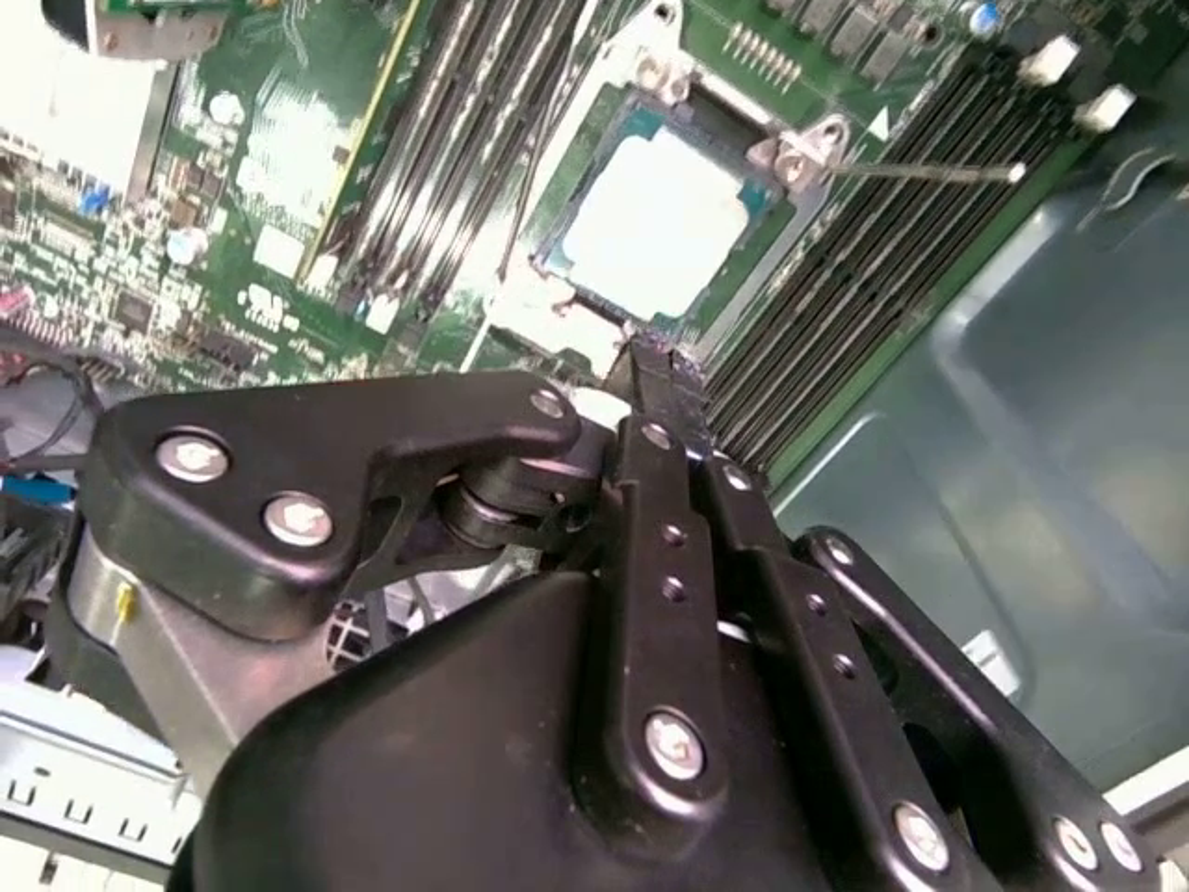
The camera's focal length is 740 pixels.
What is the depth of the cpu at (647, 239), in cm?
20.8
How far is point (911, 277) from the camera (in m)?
0.222
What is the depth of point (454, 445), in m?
0.096
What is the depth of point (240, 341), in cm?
24.5
